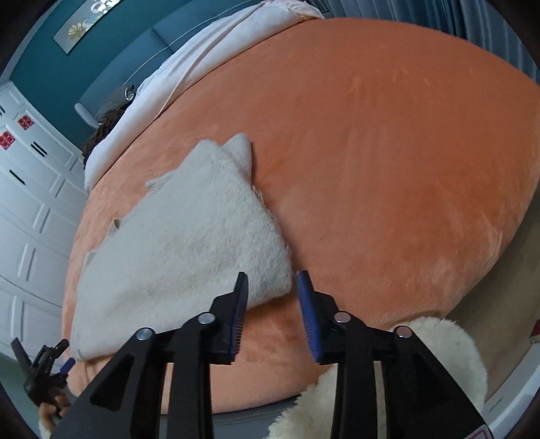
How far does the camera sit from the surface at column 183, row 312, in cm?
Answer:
17 cm.
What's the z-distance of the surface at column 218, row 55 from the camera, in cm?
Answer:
76 cm.
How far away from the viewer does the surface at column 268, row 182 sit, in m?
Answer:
0.23 m.
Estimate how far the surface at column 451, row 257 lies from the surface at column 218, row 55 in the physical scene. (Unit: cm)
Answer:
116 cm.
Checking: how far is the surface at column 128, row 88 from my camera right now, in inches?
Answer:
39 in.
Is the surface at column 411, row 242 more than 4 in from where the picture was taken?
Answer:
Yes.
